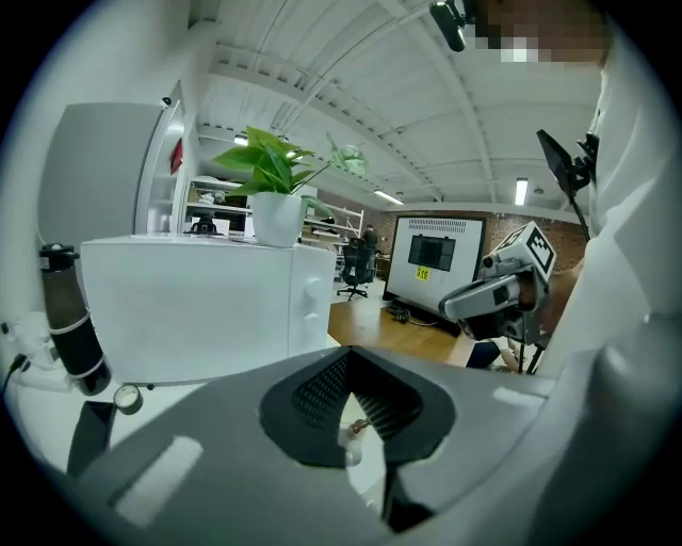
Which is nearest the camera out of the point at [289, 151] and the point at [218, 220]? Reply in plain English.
For the point at [289, 151] versus the point at [218, 220], closer to the camera is the point at [289, 151].
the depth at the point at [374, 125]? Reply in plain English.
From the lens, the point at [374, 125] is about 1.87 meters away.
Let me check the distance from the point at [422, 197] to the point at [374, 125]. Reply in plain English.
From the point at [422, 197] to the point at [374, 125] it is 2.75 meters.
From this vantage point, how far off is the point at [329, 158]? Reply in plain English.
From the viewpoint of this photo, the point at [329, 158] is 3.13 meters away.
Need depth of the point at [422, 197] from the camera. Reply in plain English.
The image puts the point at [422, 197] at a depth of 4.00 meters.
